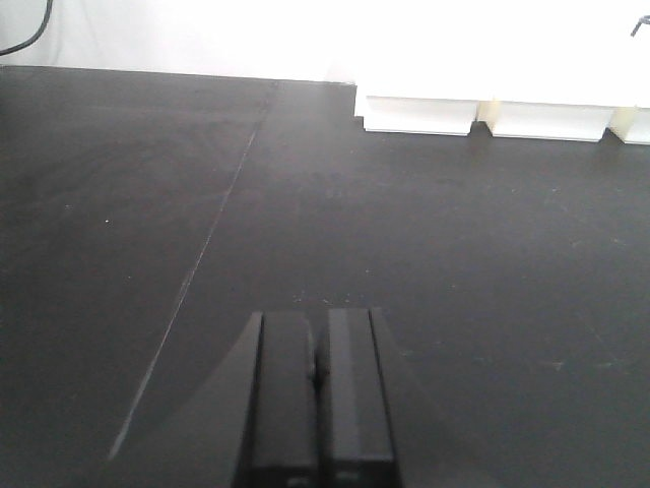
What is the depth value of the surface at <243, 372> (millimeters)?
89 millimeters
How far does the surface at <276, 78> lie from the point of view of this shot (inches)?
31.6 inches
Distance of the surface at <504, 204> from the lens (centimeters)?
47.3 centimeters
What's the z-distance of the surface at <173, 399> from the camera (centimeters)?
28.0 centimeters
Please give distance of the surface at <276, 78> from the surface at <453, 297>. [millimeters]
551 millimeters
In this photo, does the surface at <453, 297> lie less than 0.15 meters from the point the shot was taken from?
No
